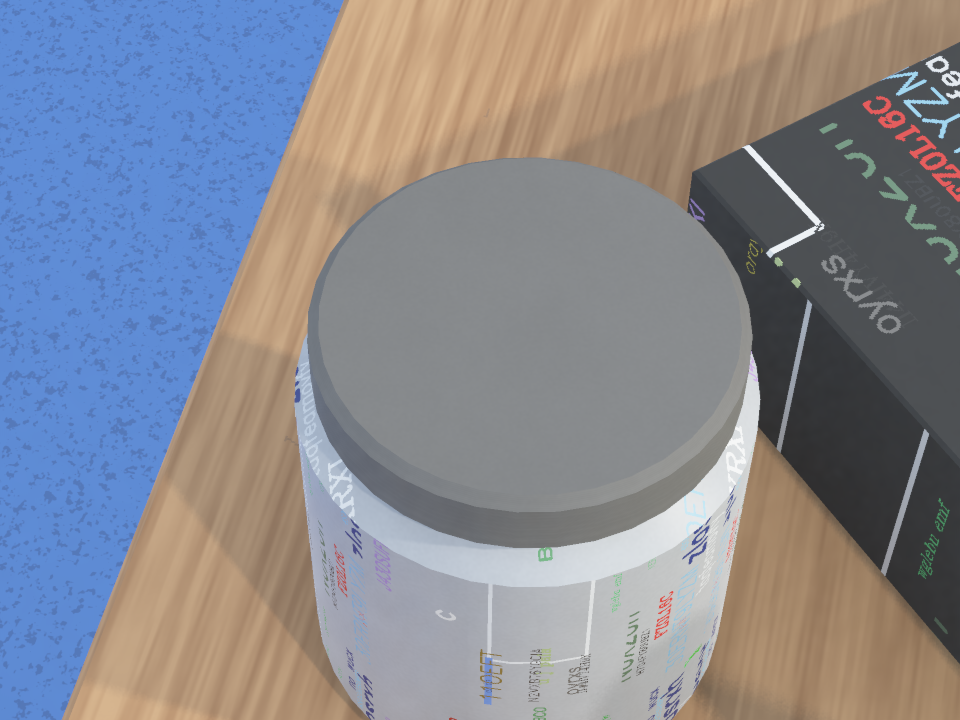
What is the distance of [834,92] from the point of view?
0.530m

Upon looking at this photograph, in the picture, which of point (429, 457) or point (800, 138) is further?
point (800, 138)

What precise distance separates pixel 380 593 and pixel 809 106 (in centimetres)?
20.9

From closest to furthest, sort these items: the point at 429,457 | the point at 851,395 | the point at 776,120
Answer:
the point at 429,457 < the point at 851,395 < the point at 776,120

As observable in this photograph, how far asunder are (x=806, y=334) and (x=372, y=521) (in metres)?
0.114

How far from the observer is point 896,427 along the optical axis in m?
0.415

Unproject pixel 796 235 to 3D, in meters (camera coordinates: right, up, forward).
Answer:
(0.064, 0.025, 0.433)

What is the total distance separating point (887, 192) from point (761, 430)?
0.203 feet

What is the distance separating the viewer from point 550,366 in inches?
14.09

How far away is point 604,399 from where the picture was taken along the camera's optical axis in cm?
35.4

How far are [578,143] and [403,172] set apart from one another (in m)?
0.043

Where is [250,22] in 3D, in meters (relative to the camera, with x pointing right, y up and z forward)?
(-0.177, 0.260, 1.657)

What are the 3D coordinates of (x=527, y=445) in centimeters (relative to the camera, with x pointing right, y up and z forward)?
(0.8, -1.4, 34.8)

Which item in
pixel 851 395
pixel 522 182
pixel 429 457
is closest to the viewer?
pixel 429 457

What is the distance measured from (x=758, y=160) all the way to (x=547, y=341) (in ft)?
0.338

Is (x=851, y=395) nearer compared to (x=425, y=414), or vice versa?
(x=425, y=414)

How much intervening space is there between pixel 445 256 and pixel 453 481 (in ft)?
0.152

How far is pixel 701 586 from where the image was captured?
15.14 inches

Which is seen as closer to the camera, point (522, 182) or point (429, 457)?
point (429, 457)

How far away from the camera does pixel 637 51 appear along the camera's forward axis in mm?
538

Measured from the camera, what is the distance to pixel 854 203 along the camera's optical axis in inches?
17.24

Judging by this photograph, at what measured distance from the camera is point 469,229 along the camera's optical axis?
37.5cm

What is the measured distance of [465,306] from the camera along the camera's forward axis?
36.5cm
